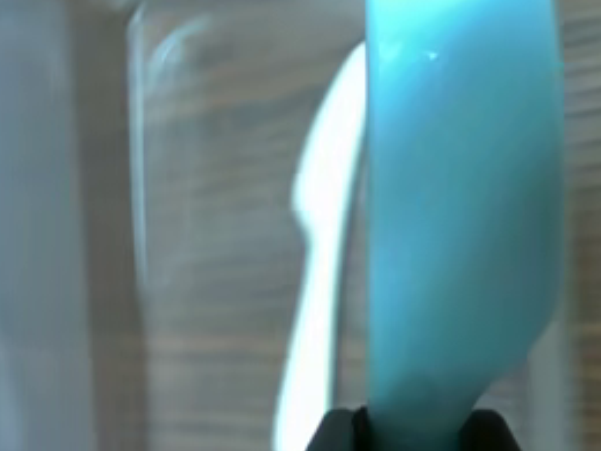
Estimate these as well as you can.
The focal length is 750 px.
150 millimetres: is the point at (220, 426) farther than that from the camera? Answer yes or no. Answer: Yes.
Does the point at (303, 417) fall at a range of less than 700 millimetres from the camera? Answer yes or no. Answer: Yes.
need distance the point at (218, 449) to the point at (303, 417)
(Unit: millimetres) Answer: 41
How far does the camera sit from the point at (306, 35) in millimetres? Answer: 308
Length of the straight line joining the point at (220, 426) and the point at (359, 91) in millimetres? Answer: 153
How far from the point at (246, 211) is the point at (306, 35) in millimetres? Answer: 77
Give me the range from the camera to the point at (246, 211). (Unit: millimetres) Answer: 321
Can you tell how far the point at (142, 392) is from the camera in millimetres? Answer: 340
